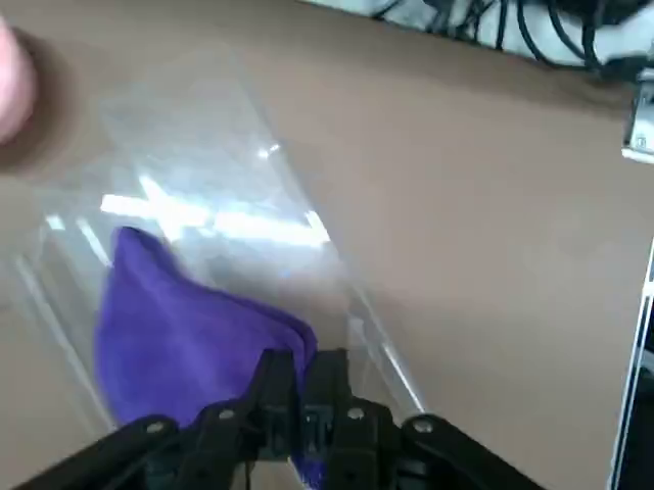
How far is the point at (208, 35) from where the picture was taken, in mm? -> By my estimate, the point at (208, 35) is 358 mm from the camera.
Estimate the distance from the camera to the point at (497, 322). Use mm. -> In this image, the depth of the point at (497, 322) is roughly 370 mm.
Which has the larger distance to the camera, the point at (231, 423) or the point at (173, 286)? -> Checking the point at (231, 423) against the point at (173, 286), the farther from the camera turns out to be the point at (173, 286).
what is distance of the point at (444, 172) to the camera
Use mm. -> The distance between the camera and the point at (444, 172) comes out to 370 mm.
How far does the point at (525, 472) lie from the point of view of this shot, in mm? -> The point at (525, 472) sits 368 mm from the camera.
